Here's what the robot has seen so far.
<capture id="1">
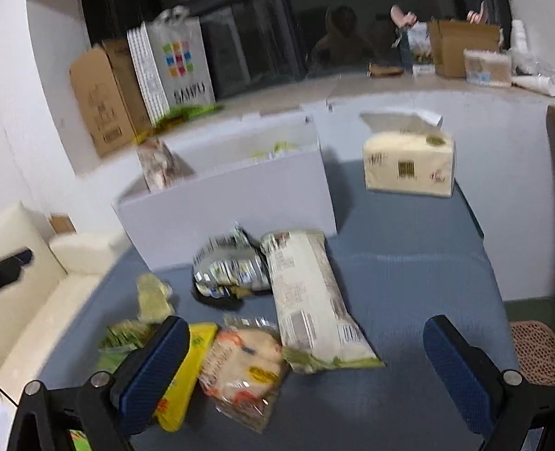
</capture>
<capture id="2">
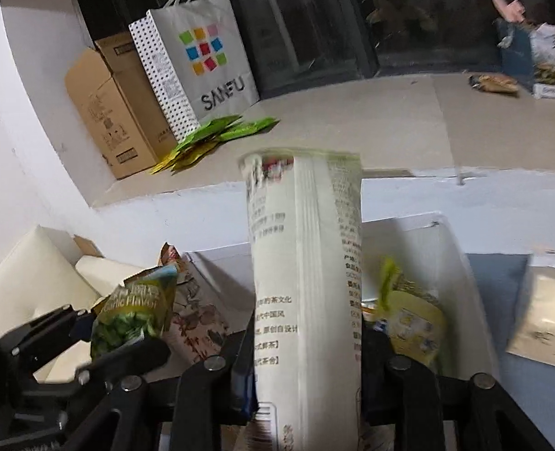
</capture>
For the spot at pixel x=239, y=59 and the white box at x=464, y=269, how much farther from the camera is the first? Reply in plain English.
Roughly 23.8 inches farther from the camera.
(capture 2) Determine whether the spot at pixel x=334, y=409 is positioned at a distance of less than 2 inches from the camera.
No.
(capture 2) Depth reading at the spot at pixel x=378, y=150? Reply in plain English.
It's 13.1 inches away.
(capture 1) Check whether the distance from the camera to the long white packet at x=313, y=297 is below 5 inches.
No.
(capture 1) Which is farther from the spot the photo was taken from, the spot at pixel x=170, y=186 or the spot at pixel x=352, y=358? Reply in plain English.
I think the spot at pixel x=170, y=186.
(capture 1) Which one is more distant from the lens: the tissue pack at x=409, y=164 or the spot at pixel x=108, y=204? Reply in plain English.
The spot at pixel x=108, y=204 is further.
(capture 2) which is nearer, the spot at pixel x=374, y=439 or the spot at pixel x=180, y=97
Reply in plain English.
That's the spot at pixel x=374, y=439.
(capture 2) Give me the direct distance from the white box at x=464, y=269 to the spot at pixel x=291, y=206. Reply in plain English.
Close to 6.1 inches.
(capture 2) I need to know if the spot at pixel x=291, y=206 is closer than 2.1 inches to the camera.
No.
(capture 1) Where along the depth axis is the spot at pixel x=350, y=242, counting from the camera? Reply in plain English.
Looks like 13.1 inches.
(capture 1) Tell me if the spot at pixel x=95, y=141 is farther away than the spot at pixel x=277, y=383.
Yes.
